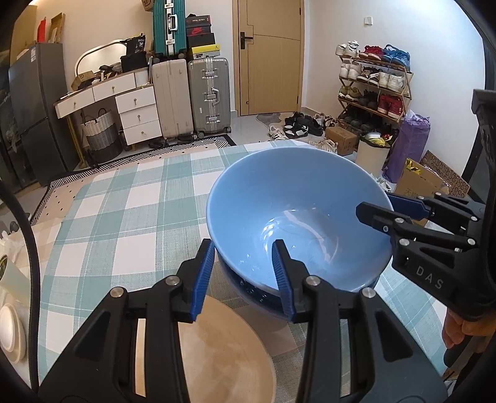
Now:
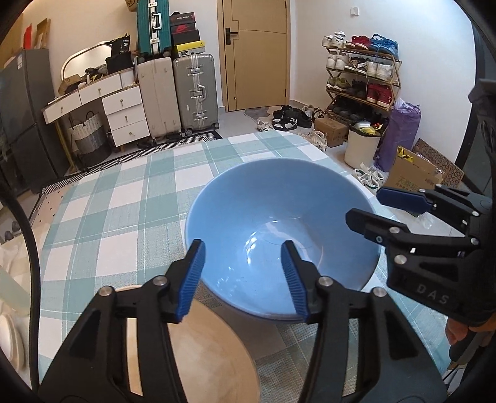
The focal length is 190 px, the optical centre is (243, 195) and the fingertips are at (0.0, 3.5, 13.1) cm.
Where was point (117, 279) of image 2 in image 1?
[135, 278]
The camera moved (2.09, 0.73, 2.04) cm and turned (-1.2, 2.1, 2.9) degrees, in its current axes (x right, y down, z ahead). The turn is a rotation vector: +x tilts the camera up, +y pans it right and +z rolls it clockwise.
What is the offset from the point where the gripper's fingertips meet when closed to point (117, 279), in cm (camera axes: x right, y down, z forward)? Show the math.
Same point in image 1: (135, 278)
Lens distortion: too large to triangulate
Depth by eye ≈ 23.6 cm
Right of the camera ≈ -20.5 cm
Down from the camera ≈ 13.6 cm
Offset = (right, down, depth) − fingertips = (-20.5, 13.6, 23.6) − (0.0, 3.5, 13.1) = (-20.5, 10.1, 10.5) cm
Would closing now pinch that exact spot? no
